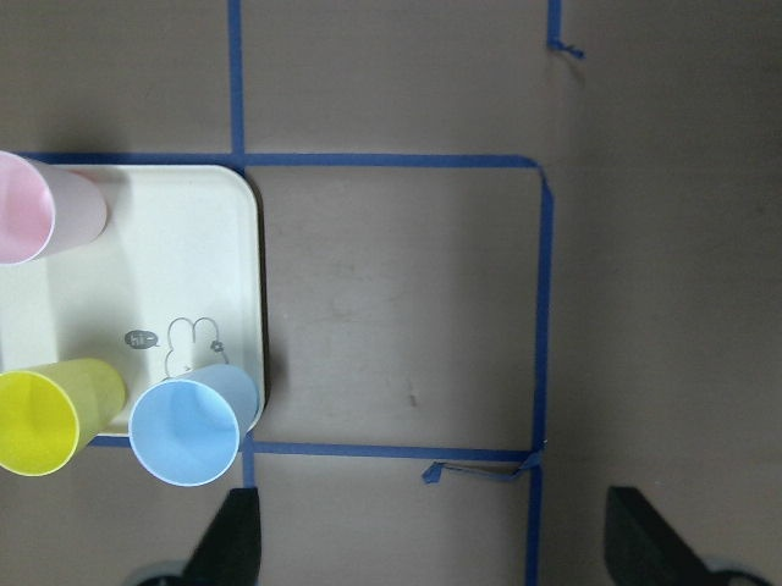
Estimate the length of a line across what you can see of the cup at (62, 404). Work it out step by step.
Physical size ≈ 7.5 cm
Edges: (62, 361), (62, 465)
Size in pixels = 465 − 361 = 104 px
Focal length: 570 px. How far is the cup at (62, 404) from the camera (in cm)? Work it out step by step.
Depth = focal length × physical size / size in pixels = 570 × 7.5 / 104 = 41.1 cm
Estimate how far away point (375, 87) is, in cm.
42.8
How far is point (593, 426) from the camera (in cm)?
45.7
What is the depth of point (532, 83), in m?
0.42
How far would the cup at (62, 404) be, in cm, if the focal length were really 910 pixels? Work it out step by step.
Depth = focal length × physical size / size in pixels = 910 × 7.5 / 104 = 65.6 cm
